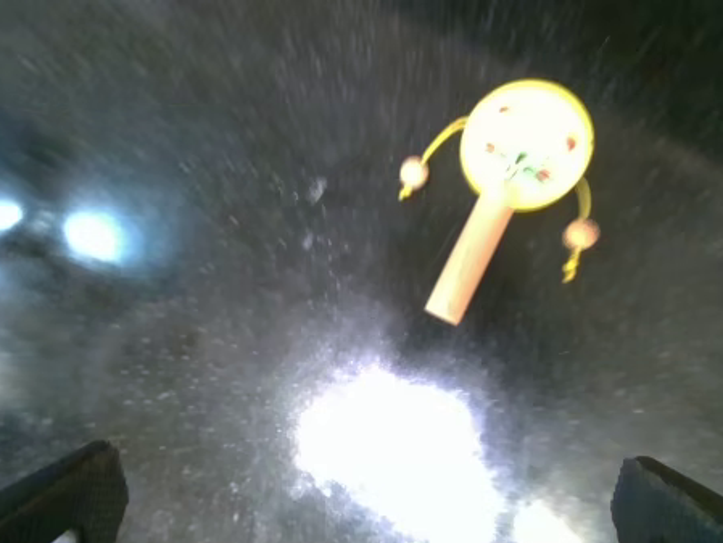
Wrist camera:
| jaw tip to the wooden rattle drum distance | 14.5 centimetres |
